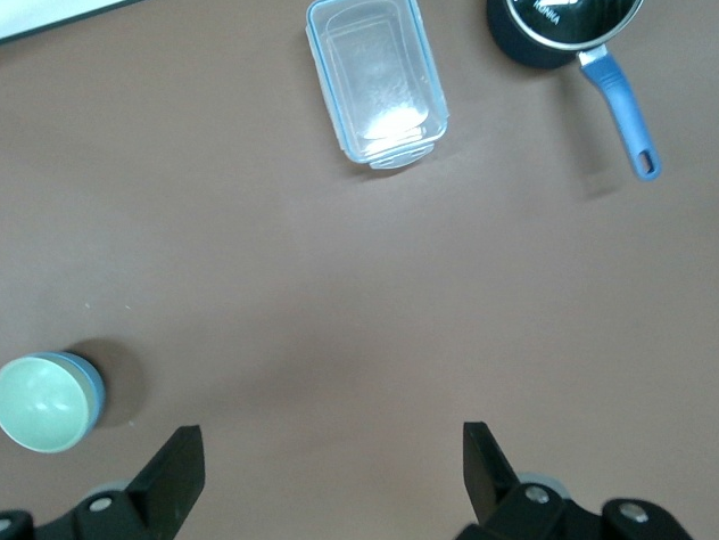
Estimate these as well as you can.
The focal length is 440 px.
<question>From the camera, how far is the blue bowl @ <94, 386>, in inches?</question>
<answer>24.0 inches</answer>
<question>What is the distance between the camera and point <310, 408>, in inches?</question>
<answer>25.6 inches</answer>
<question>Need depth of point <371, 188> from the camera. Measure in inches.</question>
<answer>24.3 inches</answer>
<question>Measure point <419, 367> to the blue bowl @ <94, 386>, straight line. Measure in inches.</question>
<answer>17.9 inches</answer>
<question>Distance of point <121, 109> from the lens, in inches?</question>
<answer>24.0 inches</answer>
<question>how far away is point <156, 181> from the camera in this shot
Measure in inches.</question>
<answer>24.4 inches</answer>
